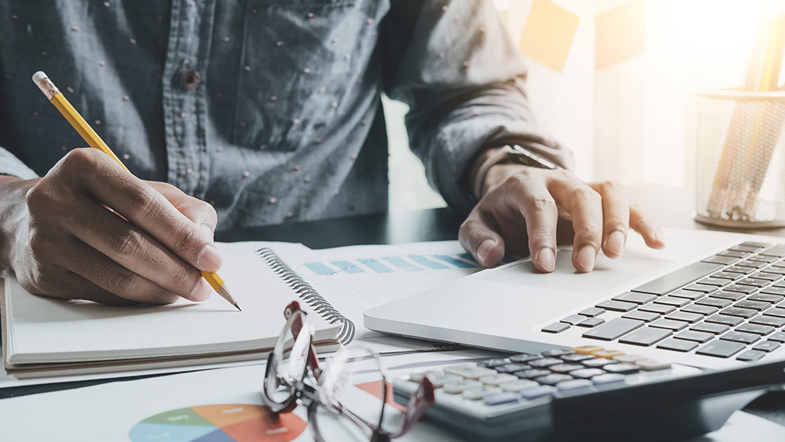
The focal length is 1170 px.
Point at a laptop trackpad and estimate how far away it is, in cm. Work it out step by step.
Position in the image: (576, 279)
Opposite edges: (477, 277), (670, 263)
Size in the image = sqrt((670 - 477)^2 + (277 - 263)^2) = 194 px
Actual size: about 10.4 cm
Depth = focal length * actual size / size in the image = 1170 * 10.4 / 194 = 62.7 cm
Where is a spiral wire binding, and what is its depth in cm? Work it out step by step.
Position in the image: (308, 294)
Opposite edges: (259, 249), (353, 337)
Size in the image = sqrt((353 - 259)^2 + (337 - 249)^2) = 129 px
Actual size: about 6.5 cm
Depth = focal length * actual size / size in the image = 1170 * 6.5 / 129 = 59.0 cm
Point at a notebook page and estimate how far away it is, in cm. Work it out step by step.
Position in the image: (158, 321)
Opposite edges: (11, 338), (337, 326)
Size in the image = sqrt((337 - 11)^2 + (338 - 326)^2) = 326 px
Actual size: about 15.2 cm
Depth = focal length * actual size / size in the image = 1170 * 15.2 / 326 = 54.6 cm
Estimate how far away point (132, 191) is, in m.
0.559
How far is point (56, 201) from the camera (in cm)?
56.5
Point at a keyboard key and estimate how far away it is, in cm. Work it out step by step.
Position in the image: (679, 277)
Opposite edges: (632, 290), (733, 259)
Size in the image = sqrt((733 - 632)^2 + (290 - 259)^2) = 106 px
Actual size: about 5.5 cm
Depth = focal length * actual size / size in the image = 1170 * 5.5 / 106 = 60.7 cm
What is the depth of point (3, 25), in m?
0.819
